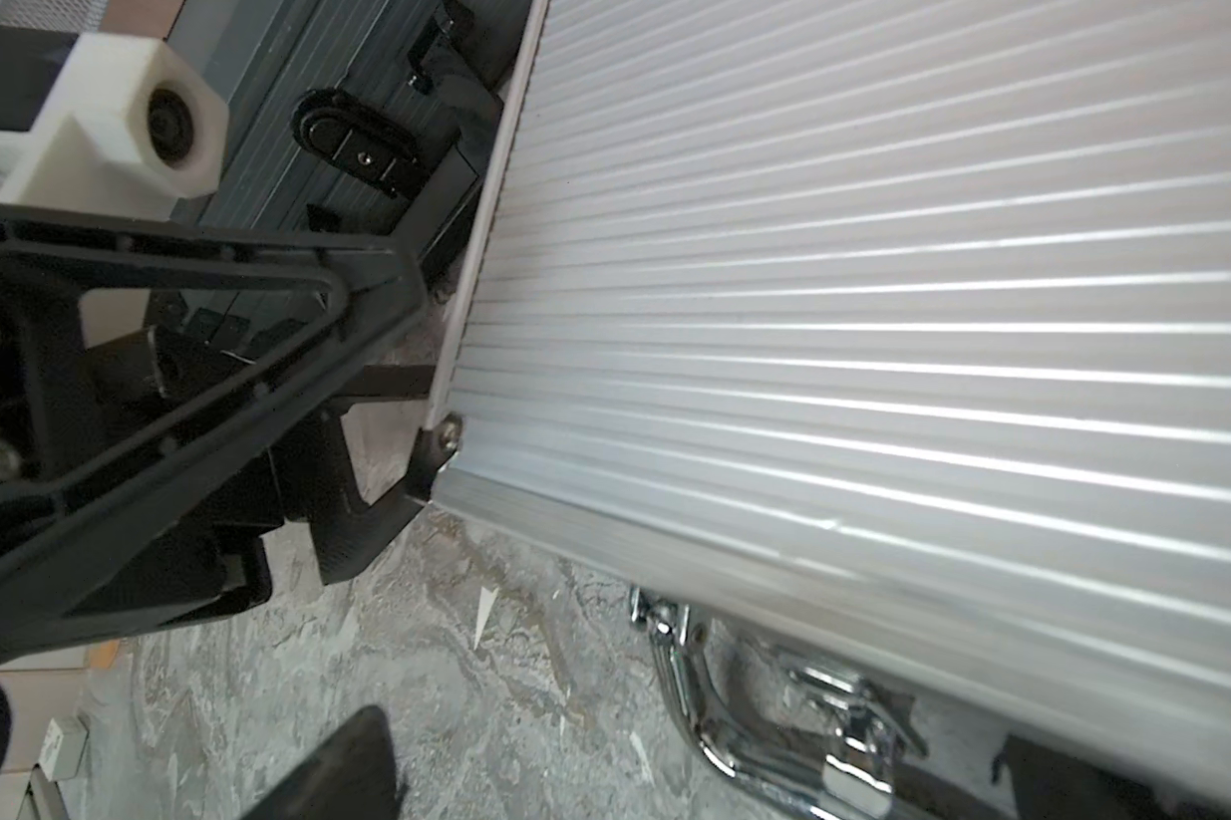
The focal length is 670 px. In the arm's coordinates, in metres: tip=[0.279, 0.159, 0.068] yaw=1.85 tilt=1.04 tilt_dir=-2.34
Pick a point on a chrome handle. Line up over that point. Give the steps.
Chrome handle: pixel (700, 728)
Where the gripper would land: (888, 722)
Gap right in the image ≈ -0.049 m
Gap up in the image ≈ -0.004 m
Image right, in the arm's axes = (cos(yaw), sin(yaw)) = (cos(1.85), sin(1.85)) = (-0.276, 0.961)
Image up, in the arm's axes = (-sin(yaw), cos(yaw)) = (-0.961, -0.276)
Move = gap right × image right + gap up × image up = -0.049 × (-0.276, 0.961) + (-0.004) × (-0.961, -0.276) = (0.017, -0.046) m
New position = tip + move = (0.279, 0.159) + (0.017, -0.046) = (0.296, 0.113) m
Length of the move = √(0.017² + (-0.046)²) = 0.049 m
Lined up to begin with (within 0.02 m)? 0.049 ≥ 0.02, so no
